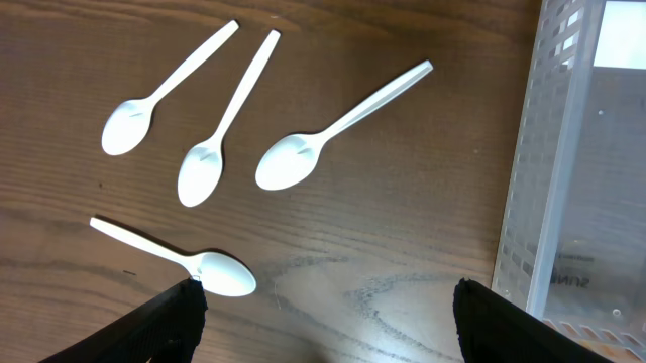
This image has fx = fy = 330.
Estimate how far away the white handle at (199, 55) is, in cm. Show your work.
Physical size ≈ 10.1 cm
Edge pixels: (153, 102), (234, 21)
Size in pixels = √((234 − 153)² + (102 − 21)²) = 115 px
Distance = focal length × physical size ÷ size in pixels = 330 × 10.1 ÷ 115 = 29.0 cm
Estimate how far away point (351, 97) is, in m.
0.264
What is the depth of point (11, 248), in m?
0.325
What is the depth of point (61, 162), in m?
0.309
